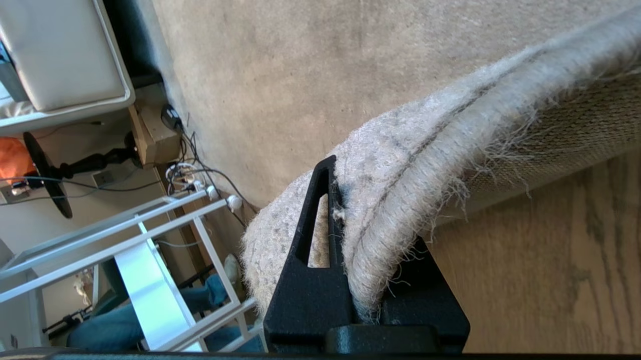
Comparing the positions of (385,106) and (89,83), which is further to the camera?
(89,83)

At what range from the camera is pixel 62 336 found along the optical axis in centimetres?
119.8

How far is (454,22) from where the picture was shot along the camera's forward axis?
32.0 centimetres

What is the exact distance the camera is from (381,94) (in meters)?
0.439

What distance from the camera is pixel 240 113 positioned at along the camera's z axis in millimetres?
850

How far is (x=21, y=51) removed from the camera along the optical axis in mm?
1050

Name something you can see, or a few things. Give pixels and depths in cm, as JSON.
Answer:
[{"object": "floor", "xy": [550, 259], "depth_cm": 36.9}]

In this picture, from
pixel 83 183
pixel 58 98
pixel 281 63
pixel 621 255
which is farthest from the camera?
pixel 83 183

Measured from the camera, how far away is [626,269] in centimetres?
31.3

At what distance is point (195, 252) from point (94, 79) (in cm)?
117.6

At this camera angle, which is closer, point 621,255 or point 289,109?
point 621,255

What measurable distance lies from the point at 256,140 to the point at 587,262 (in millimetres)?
699

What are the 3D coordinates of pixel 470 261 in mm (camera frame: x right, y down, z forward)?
(223, 106, 460)

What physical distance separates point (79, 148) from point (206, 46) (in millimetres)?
1279

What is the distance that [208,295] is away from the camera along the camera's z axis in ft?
4.811

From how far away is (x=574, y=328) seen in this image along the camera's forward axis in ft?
1.234

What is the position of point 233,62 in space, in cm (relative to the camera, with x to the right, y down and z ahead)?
(-19.9, -30.2, 76.4)

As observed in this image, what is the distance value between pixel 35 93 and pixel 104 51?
0.268 meters
